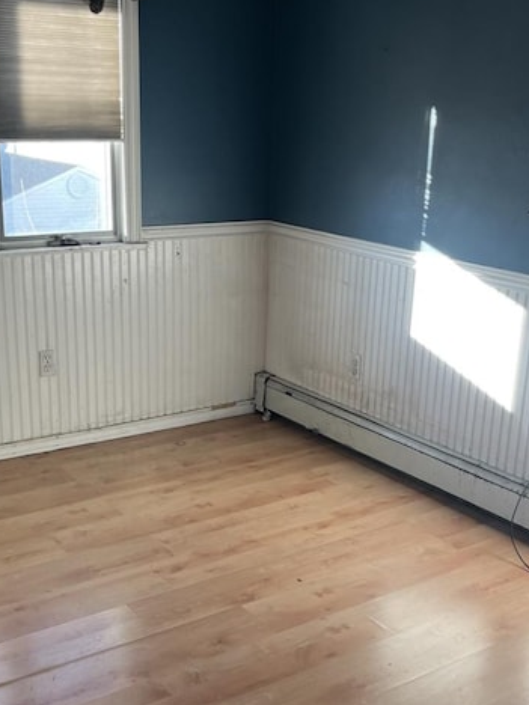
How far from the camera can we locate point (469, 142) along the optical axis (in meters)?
3.77

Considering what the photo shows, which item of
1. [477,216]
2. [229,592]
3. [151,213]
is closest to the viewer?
[229,592]

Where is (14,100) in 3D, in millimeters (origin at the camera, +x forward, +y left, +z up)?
(3991, 1028, 1031)

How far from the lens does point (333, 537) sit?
3.62 m

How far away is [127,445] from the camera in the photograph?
4541mm

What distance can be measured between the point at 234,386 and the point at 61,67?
1776 mm

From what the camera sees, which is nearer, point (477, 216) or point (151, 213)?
point (477, 216)

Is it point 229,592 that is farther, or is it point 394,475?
point 394,475

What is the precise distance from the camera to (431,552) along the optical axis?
351cm

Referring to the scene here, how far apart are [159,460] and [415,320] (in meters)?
1.33

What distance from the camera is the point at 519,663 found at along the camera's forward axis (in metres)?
2.81

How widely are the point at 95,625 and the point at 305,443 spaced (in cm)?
188

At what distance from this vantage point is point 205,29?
4.48 meters

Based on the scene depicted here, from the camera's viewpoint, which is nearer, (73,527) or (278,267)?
(73,527)

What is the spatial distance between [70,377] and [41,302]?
0.38m

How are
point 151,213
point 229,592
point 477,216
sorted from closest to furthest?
1. point 229,592
2. point 477,216
3. point 151,213

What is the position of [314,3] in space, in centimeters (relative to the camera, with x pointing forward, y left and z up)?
(446, -23, 158)

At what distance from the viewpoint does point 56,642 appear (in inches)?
112

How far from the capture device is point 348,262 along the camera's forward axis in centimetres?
443

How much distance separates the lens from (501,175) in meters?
3.66

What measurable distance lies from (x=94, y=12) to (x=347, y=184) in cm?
131

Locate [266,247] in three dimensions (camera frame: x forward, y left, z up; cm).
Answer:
(492, -1, 53)

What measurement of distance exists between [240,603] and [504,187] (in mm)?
1845
